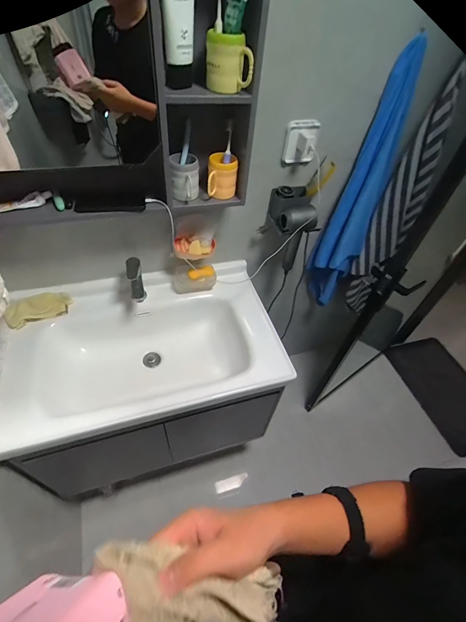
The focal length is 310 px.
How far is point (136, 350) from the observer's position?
1082mm

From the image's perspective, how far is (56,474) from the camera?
123.5cm

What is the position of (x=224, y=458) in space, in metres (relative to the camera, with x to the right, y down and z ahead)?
(-0.040, 0.716, 1.492)

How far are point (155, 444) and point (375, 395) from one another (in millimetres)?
1239

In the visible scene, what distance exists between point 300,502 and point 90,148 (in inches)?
91.31

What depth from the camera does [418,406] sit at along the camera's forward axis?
5.772 feet

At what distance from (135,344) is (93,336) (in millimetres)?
137

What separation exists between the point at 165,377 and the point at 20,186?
0.703 meters

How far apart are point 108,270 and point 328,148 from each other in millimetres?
842

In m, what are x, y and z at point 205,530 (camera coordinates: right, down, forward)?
(-0.025, 0.197, 0.277)

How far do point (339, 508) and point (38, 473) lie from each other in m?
1.282

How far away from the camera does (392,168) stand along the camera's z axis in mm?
1031

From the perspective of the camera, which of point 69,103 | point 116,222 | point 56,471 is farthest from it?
point 69,103

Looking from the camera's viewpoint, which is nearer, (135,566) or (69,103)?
(135,566)

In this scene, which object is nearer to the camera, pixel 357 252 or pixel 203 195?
pixel 203 195

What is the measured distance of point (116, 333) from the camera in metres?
1.062

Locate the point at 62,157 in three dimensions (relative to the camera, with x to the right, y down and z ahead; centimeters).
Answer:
(-110.5, -99.2, 199.1)

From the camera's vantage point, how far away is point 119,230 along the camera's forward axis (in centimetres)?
101.6

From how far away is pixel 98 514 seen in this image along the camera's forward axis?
4.192 feet

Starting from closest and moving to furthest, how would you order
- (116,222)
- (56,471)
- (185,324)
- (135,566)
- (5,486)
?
(135,566), (5,486), (116,222), (185,324), (56,471)

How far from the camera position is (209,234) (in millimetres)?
980

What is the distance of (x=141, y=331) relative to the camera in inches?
42.97

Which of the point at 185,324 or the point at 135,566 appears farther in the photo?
the point at 185,324
